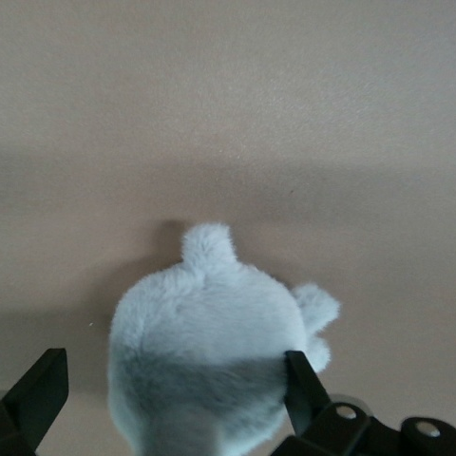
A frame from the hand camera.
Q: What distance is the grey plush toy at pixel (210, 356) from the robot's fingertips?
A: About 3.1 centimetres
